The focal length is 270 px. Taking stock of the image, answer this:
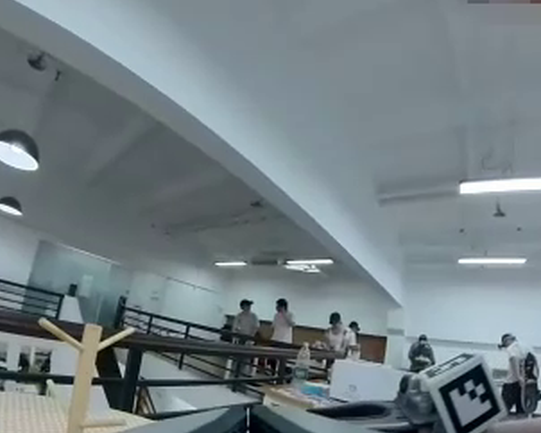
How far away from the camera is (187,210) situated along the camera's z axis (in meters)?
6.110

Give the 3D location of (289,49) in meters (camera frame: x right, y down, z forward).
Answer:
(0.196, -1.639, 2.544)

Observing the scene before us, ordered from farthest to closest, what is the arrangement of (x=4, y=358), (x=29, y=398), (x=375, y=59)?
(x=4, y=358) → (x=375, y=59) → (x=29, y=398)

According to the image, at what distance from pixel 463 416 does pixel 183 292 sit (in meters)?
7.154

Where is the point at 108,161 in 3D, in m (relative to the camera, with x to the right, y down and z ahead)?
(-2.980, -1.123, 4.651)

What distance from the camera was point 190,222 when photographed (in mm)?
6455

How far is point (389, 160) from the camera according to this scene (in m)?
3.763

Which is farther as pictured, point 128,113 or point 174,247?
point 174,247

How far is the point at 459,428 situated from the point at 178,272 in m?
7.301

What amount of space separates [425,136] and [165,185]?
448.9 cm

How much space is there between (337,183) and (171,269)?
537.8 centimetres

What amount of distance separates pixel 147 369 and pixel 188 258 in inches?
123.19

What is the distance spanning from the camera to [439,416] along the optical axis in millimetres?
174

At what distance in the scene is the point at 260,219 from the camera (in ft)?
18.581

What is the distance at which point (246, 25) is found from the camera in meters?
2.115

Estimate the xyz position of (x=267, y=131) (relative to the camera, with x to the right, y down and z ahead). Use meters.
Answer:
(-0.016, -0.640, 2.052)

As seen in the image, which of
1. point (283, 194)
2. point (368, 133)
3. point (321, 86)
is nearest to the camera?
point (283, 194)

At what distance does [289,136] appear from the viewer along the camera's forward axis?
2329mm

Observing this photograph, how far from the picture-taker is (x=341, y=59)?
2.622 meters

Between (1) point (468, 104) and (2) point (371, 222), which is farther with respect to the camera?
(2) point (371, 222)

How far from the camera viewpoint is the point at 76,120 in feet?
11.995

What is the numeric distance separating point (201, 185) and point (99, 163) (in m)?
2.041

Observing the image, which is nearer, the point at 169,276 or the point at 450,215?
the point at 450,215
